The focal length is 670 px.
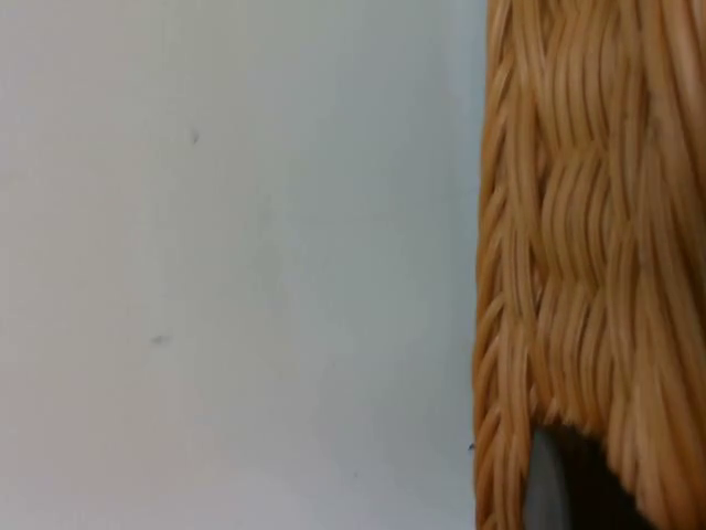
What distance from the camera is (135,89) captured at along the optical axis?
0.724 feet

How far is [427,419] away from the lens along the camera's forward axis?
0.285m

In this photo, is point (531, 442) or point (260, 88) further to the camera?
point (260, 88)

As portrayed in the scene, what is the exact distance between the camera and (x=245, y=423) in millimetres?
240

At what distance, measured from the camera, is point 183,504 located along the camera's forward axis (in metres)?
0.229

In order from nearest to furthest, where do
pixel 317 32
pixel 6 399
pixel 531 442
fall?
pixel 531 442 < pixel 6 399 < pixel 317 32

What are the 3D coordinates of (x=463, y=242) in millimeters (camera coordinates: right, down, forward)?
(48, -16, 304)

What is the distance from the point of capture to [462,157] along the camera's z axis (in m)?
0.305

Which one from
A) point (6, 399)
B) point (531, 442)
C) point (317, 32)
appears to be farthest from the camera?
point (317, 32)

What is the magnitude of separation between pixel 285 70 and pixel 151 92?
0.164ft

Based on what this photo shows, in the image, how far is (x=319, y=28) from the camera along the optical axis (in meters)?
0.258

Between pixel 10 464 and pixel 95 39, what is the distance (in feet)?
0.438

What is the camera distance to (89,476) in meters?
0.216

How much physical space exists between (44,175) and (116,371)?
65 millimetres

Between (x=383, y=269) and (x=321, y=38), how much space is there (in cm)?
9.2

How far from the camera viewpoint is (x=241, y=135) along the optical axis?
0.238m

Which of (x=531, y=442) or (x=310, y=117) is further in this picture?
(x=310, y=117)

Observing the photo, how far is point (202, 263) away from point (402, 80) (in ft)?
0.389

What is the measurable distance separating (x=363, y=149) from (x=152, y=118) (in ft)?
0.272

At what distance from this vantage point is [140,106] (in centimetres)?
22.1

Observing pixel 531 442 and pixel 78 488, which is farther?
pixel 78 488

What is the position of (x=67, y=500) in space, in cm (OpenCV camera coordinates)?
(-9.0, 6.9, 21.2)

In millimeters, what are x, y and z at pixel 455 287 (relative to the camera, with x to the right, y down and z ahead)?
(43, 5, 299)
